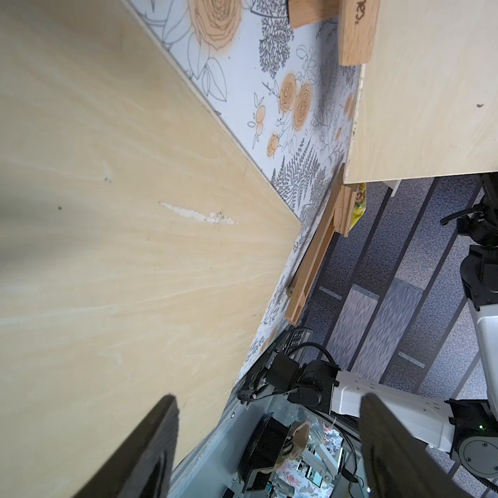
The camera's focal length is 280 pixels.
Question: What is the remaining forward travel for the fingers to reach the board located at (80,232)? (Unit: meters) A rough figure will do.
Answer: The board located at (80,232) is 0.03 m ahead.

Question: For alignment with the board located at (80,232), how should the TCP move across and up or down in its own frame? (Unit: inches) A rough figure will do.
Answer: Shift 3 in left and 2 in up.

